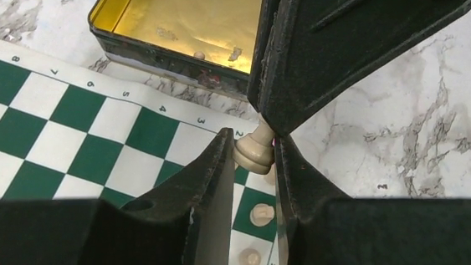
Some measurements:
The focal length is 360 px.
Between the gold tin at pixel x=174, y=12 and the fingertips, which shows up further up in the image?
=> The gold tin at pixel x=174, y=12.
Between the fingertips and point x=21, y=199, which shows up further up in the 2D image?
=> The fingertips.
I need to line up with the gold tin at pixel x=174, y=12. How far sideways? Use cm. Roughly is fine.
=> Left 9 cm.
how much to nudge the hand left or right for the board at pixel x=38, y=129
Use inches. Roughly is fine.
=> Left 8 in.
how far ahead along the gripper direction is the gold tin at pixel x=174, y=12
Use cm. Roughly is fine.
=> 22 cm.
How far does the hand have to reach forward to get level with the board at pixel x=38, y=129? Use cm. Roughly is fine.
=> 9 cm.
